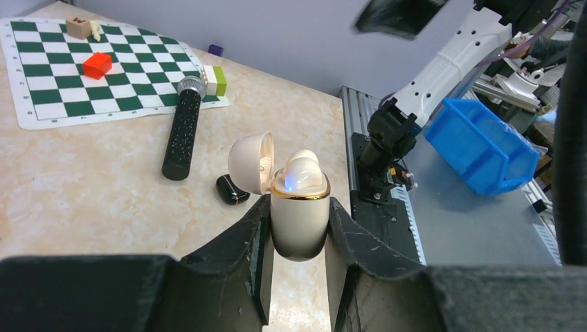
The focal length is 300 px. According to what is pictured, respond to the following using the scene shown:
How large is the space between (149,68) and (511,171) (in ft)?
2.867

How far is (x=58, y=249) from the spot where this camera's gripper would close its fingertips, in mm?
342

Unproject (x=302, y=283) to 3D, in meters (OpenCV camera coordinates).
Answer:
(0.005, 0.162, 0.411)

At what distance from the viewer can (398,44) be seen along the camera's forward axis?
768 mm

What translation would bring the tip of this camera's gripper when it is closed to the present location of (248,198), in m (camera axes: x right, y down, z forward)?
(-0.079, 0.032, 0.329)

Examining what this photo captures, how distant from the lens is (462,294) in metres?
0.031

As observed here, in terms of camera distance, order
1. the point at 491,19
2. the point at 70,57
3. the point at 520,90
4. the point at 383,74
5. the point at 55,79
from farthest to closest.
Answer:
the point at 520,90 → the point at 383,74 → the point at 70,57 → the point at 55,79 → the point at 491,19

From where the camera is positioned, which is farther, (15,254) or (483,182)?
(483,182)

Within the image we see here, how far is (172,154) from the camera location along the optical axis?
17.50 inches

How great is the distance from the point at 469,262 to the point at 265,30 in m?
0.689

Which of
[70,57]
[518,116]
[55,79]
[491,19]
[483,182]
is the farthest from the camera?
[518,116]

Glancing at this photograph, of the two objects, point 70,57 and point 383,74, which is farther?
point 383,74

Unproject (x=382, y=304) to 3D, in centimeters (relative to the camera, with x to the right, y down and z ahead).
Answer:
(1.4, 2.3, 4.9)

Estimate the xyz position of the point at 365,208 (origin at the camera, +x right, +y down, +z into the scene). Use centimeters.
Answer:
(12.4, 7.8, 54.8)

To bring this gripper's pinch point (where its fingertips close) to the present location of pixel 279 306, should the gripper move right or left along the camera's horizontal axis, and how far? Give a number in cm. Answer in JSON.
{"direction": "left", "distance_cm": 2.4}

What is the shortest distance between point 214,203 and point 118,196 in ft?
0.423

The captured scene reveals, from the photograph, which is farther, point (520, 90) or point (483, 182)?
point (520, 90)

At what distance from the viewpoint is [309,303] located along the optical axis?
39.6 cm

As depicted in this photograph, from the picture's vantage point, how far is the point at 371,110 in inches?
31.87

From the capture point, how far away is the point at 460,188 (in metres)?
0.699

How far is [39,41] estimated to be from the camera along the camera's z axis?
0.559 m

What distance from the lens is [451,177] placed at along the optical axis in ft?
2.358

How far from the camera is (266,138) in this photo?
13.5cm

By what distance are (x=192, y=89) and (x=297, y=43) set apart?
0.348 m

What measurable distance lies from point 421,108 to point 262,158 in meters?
0.445

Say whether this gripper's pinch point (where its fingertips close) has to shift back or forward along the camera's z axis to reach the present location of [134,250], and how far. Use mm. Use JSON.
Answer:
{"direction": "forward", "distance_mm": 217}

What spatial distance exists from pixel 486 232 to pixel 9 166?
0.814 metres
